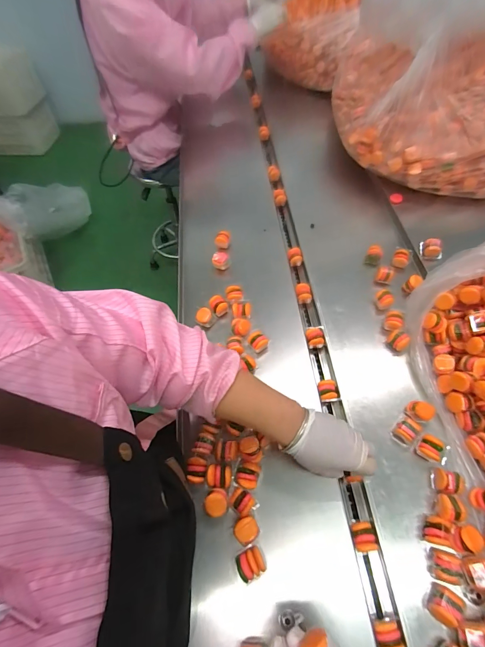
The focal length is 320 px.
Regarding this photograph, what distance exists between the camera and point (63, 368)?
235 mm

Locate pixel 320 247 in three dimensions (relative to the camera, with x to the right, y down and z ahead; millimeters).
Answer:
(296, -287, 1191)

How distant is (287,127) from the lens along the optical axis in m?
1.057

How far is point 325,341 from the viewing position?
1.887 feet

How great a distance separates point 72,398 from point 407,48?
953 mm

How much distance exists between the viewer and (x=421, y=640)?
381 mm

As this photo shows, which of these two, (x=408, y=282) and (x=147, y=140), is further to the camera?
(x=147, y=140)

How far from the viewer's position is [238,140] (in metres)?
1.069

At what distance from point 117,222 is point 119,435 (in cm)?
169.0

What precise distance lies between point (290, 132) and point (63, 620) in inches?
47.98

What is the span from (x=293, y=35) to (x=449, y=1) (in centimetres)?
45.3

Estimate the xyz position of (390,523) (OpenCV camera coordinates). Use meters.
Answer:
(0.201, 0.270, 0.430)

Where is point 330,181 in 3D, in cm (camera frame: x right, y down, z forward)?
(27.3, -44.0, 98.0)

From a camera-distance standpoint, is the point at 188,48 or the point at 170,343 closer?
the point at 170,343

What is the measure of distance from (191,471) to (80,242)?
5.364 feet

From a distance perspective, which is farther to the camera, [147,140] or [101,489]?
[147,140]

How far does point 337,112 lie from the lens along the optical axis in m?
0.766

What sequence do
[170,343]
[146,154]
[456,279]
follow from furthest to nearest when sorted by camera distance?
[146,154] → [456,279] → [170,343]

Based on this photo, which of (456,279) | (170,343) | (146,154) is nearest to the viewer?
(170,343)

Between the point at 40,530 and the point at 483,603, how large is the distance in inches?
19.43

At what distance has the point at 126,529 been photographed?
24.4 cm

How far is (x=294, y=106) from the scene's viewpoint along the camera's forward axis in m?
1.025

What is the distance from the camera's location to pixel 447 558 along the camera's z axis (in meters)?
0.388
